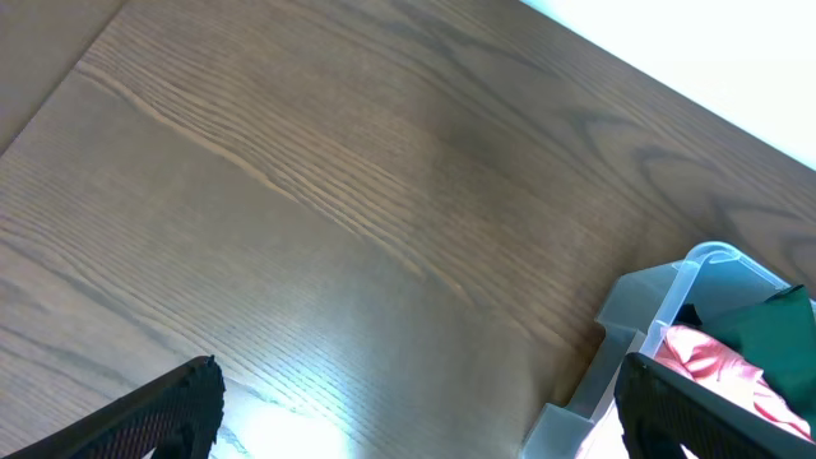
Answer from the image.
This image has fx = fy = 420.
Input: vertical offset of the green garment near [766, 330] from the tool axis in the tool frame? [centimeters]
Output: 14.4 cm down
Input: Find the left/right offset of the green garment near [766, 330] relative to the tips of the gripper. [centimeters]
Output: 28.7 cm to the right
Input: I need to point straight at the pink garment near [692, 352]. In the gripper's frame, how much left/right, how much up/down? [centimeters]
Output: 23.5 cm to the right, then 16.7 cm down
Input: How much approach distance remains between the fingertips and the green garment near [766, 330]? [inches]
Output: about 7.4 in
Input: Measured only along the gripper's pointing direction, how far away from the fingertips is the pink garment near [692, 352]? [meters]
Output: about 0.189 m
